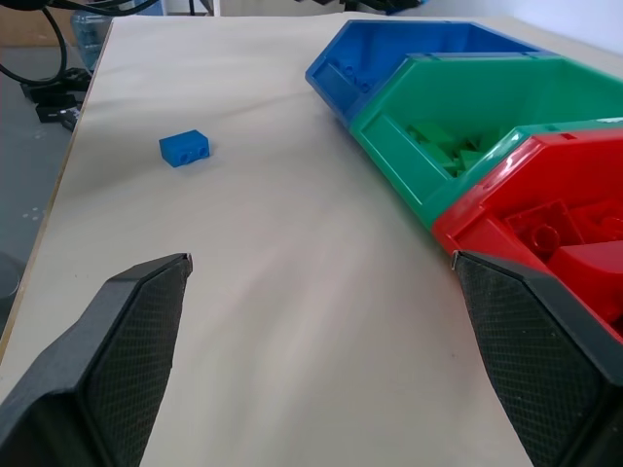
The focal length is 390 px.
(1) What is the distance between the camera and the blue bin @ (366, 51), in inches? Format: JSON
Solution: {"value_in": 14.2}
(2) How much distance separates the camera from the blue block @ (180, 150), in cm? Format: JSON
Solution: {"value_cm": 27.3}
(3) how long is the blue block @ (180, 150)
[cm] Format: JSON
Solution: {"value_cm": 3.4}
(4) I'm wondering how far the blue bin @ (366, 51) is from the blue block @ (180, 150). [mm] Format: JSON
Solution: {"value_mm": 205}
